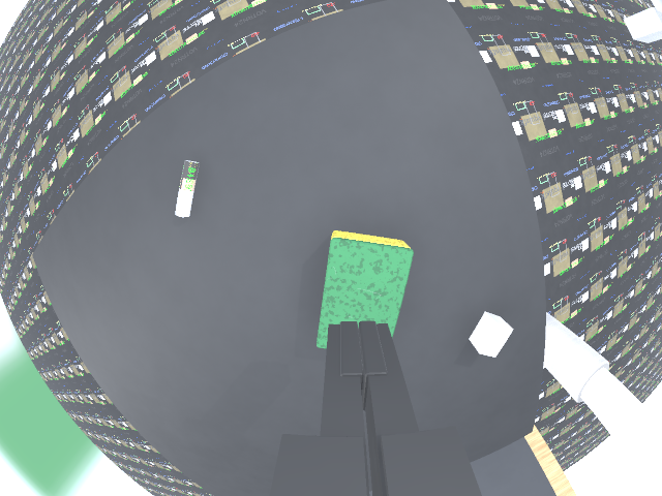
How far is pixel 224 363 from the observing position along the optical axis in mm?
257

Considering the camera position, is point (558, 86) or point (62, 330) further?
point (62, 330)

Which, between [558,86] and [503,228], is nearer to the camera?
[503,228]

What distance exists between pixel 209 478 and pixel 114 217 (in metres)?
0.544

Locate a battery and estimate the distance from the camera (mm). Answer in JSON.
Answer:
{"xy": [186, 188], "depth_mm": 199}

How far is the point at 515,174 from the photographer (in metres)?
0.194

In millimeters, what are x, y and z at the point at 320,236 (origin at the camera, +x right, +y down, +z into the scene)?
(-9, -10, 217)

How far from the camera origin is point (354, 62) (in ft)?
0.589

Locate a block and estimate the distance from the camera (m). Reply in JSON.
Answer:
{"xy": [490, 335], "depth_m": 0.204}

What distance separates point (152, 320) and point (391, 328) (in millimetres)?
268

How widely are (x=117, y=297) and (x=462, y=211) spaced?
15.74 inches

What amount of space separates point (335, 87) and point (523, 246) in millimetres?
230

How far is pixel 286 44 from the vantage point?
0.580ft

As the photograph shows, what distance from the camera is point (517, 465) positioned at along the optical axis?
0.290 m

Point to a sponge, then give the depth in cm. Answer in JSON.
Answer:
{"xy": [363, 281], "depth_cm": 18.9}

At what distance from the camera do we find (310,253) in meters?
0.221

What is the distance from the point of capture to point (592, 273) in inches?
36.49

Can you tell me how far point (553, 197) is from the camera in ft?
2.812

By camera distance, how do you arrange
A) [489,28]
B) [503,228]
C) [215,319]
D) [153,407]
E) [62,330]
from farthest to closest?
[62,330]
[489,28]
[153,407]
[215,319]
[503,228]

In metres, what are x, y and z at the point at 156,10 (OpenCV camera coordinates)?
(-0.890, -1.212, 0.705)
